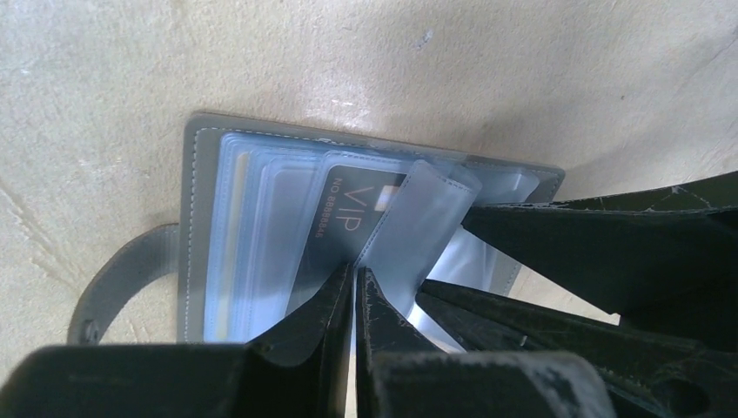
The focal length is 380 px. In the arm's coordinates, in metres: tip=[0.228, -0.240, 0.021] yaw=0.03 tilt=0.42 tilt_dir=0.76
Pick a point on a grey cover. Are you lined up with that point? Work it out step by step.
Grey cover: at (195, 218)
Where the gripper would land: (345, 251)
Offset right in the image ~ -0.052 m
Offset up in the image ~ 0.029 m
Image right, in the arm's axes = (cos(yaw), sin(yaw)) = (cos(0.03), sin(0.03)) = (1.000, 0.030)
Image up, in the arm's axes = (-sin(yaw), cos(yaw)) = (-0.030, 1.000)
Move = offset right * image right + offset up * image up = -0.052 * (1.000, 0.030) + 0.029 * (-0.030, 1.000) = (-0.053, 0.027) m
Goal = tip + move = (0.228, -0.240) + (-0.053, 0.027) = (0.175, -0.213) m
Length of the move = sqrt((-0.053)**2 + 0.027**2) = 0.059 m
Lined up (within 0.02 m)? 0.059 >= 0.02, so no
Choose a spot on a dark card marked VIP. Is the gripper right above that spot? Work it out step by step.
Dark card marked VIP: at (335, 218)
Where the gripper would land: (345, 251)
Offset right in the image ~ -0.004 m
Offset up in the image ~ 0.022 m
Image right, in the arm's axes = (cos(yaw), sin(yaw)) = (cos(0.03), sin(0.03)) = (1.000, 0.030)
Image up, in the arm's axes = (-sin(yaw), cos(yaw)) = (-0.030, 1.000)
Move = offset right * image right + offset up * image up = -0.004 * (1.000, 0.030) + 0.022 * (-0.030, 1.000) = (-0.005, 0.022) m
Goal = tip + move = (0.228, -0.240) + (-0.005, 0.022) = (0.223, -0.218) m
Length of the move = sqrt((-0.005)**2 + 0.022**2) = 0.023 m
Lined up (within 0.02 m)? 0.023 >= 0.02, so no
